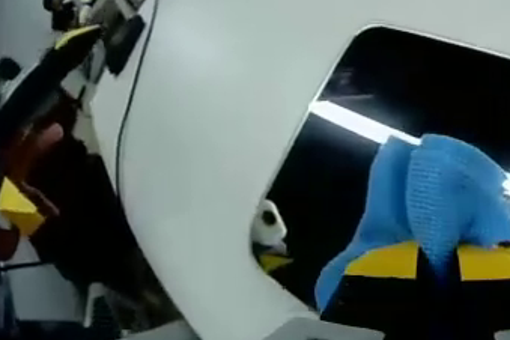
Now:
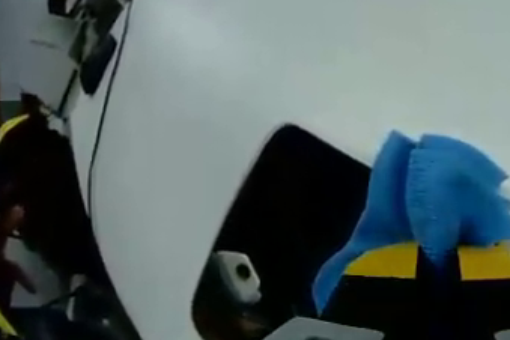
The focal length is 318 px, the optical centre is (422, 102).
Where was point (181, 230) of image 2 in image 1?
[241, 157]
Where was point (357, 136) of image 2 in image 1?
[439, 27]
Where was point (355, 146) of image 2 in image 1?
[440, 35]
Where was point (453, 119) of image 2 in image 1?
out of view
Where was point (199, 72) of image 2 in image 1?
[257, 14]
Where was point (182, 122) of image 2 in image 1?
[241, 57]
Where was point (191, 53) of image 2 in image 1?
[245, 3]
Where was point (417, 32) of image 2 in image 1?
out of view
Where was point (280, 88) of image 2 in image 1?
[354, 6]
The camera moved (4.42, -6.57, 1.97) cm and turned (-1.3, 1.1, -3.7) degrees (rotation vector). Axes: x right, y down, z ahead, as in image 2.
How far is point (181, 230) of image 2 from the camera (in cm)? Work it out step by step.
Same point in image 1: (241, 157)
Lens distortion: too large to triangulate
Depth by eye ≈ 16.1 cm
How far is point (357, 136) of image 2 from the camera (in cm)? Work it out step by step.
Same point in image 1: (439, 27)
Lens distortion: small
With the camera's turn undone = (439, 27) rotated by (1.3, -1.1, 3.7) degrees = (438, 20)
Shift in y = 20 - 136 = -116 px
Pixels from centre = 20 - 102 = -82 px
Depth = (focal length · move down - pixels from centre · move ahead) / shift = (318 · (-6.57) - (-82) · 1.97) / (-116) = (-2089.26 - (-161.54)) / (-116) = -1927.72 / (-116) = 16.6 cm
